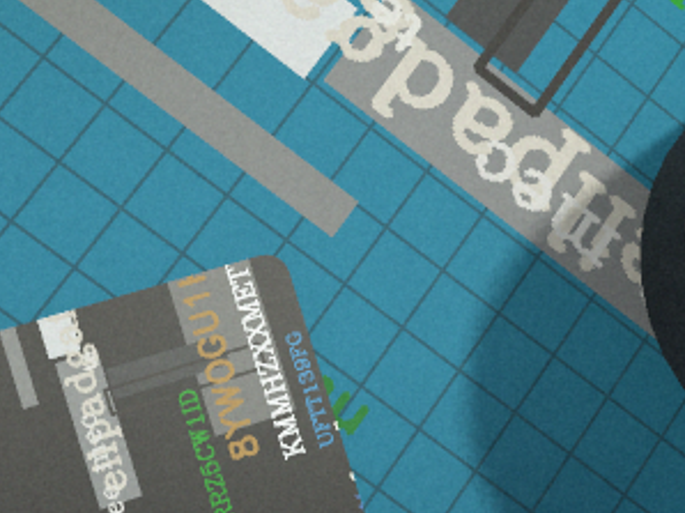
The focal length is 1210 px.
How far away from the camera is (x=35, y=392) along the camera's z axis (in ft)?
0.524

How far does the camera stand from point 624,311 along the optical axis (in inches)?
6.98

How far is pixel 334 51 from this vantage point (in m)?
0.175

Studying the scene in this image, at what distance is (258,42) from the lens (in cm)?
17.3
